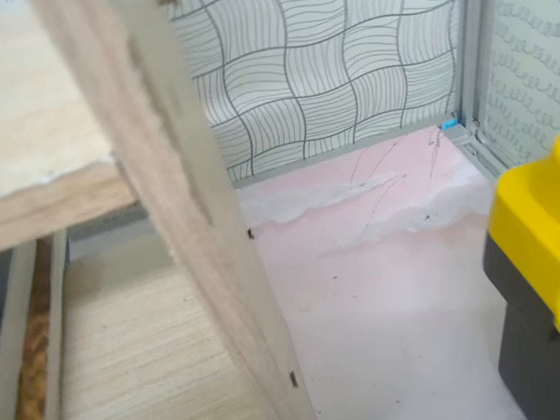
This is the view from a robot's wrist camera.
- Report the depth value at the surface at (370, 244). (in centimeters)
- 39.8 centimeters
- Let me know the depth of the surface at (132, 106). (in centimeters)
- 7.3 centimeters
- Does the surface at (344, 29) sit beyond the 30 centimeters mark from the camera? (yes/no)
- yes
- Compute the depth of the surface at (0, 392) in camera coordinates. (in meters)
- 0.185 meters
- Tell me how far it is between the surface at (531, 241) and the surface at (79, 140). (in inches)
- 6.7 inches
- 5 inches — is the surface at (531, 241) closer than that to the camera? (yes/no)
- no
